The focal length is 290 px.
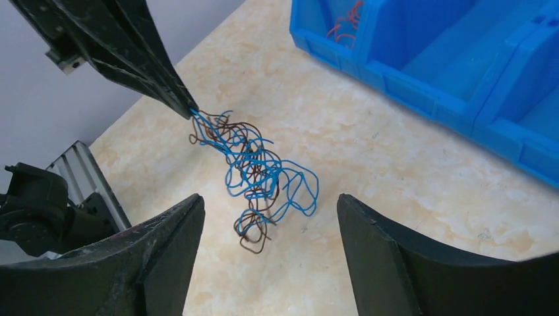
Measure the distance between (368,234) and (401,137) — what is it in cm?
26.6

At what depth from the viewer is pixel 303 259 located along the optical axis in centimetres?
30.7

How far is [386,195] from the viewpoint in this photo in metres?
0.31

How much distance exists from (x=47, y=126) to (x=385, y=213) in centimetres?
67.5

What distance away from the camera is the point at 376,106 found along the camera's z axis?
1.235 ft

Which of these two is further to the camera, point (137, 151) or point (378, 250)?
point (137, 151)

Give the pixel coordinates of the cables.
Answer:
(257, 174)

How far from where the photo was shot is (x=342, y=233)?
0.14 meters

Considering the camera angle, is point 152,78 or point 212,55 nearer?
point 152,78

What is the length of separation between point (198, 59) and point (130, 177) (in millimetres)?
295

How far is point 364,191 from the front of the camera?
1.051 feet

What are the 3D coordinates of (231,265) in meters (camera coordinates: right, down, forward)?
(-0.057, 0.125, 0.336)

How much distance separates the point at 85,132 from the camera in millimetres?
640

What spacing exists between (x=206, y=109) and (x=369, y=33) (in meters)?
0.31

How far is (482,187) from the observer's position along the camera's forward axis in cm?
27.6

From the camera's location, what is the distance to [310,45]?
1.416ft

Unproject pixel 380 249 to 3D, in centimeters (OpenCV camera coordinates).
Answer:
(3.2, 2.9, 9.2)

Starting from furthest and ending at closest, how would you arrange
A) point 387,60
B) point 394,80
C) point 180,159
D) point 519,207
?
point 180,159 → point 387,60 → point 394,80 → point 519,207
